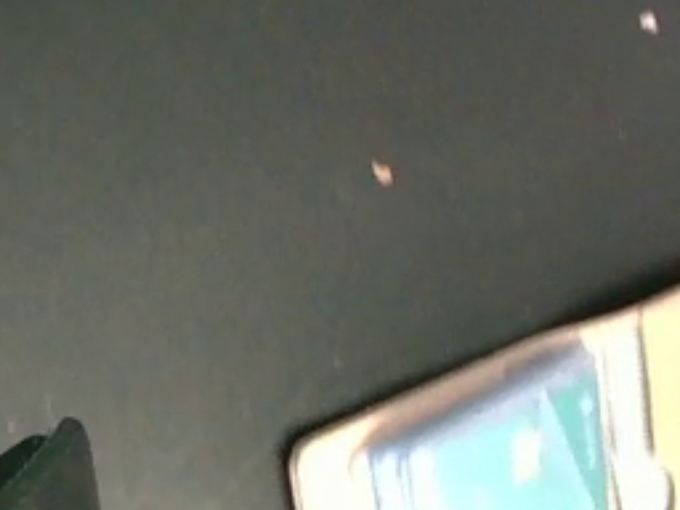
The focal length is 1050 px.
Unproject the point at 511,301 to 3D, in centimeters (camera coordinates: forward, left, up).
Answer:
(25.0, -4.1, -1.1)

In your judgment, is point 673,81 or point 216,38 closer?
point 216,38

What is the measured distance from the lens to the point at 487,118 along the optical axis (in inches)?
9.38

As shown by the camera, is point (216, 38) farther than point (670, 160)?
No

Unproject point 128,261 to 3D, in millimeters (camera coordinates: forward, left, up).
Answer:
(196, 38, -1)

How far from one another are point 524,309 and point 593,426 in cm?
3.3

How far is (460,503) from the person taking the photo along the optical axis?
0.23 m

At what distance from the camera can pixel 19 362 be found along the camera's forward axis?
0.19 meters

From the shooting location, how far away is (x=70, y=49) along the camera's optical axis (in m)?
0.18

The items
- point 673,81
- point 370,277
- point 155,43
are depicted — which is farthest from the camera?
point 673,81

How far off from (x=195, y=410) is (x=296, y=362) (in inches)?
0.92

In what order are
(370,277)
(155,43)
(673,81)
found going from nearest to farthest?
(155,43)
(370,277)
(673,81)

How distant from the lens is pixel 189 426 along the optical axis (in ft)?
0.68

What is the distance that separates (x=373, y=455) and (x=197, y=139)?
0.08 metres

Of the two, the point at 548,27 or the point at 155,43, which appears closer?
the point at 155,43

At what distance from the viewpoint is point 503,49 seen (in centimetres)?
23.8

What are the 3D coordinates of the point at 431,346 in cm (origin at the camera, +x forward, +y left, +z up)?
(23.8, -2.1, -2.0)

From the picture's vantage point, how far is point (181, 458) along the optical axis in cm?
20.7

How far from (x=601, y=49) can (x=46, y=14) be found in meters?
0.14

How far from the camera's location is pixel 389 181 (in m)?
0.23

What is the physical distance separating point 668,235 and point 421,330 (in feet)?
0.28

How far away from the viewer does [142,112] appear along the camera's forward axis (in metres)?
0.19

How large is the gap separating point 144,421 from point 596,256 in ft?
0.40
